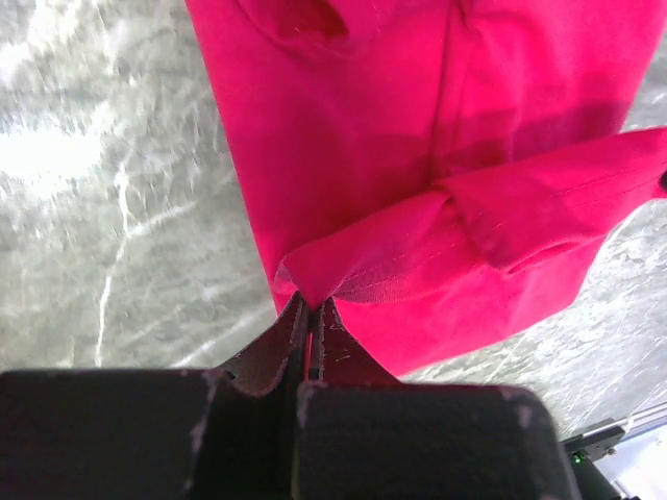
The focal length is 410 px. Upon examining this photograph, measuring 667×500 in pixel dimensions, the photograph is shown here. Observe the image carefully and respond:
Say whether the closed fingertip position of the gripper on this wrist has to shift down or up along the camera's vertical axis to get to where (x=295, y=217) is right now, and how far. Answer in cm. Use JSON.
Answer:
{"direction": "up", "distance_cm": 3.2}

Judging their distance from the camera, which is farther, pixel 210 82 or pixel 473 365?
pixel 473 365

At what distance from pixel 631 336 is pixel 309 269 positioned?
0.402 metres

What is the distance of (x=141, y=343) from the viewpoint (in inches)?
7.44

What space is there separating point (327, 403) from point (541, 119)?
195mm

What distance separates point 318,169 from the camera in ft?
0.533

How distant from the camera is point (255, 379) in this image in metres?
0.072

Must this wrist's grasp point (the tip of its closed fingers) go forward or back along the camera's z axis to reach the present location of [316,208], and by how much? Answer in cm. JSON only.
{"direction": "forward", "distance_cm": 2.2}

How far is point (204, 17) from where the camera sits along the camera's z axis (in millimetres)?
121

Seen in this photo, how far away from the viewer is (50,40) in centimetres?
11.6

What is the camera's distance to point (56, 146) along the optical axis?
0.131 meters

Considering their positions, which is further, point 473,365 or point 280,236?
point 473,365

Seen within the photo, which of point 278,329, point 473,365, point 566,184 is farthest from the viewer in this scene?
point 473,365

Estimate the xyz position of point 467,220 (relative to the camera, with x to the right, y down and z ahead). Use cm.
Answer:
(5.0, -1.2, 15.2)

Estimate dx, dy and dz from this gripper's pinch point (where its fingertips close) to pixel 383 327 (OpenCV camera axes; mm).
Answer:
(30, 18, 48)

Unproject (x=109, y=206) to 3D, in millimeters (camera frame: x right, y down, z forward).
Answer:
(-81, -17, 148)

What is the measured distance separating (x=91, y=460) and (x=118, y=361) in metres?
0.185

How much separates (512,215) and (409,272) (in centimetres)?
4.2

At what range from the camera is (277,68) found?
0.442ft

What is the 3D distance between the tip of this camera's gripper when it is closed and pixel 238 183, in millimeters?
56

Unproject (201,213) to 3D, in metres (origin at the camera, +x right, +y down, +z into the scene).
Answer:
(-0.052, -0.016, 0.163)

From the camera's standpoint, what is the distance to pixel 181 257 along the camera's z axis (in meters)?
0.171

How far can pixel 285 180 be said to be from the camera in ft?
0.527

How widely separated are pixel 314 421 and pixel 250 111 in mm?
129

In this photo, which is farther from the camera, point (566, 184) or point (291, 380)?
point (566, 184)

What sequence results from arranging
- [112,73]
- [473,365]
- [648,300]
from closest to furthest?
1. [112,73]
2. [473,365]
3. [648,300]

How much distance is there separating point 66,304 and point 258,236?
3.25 inches
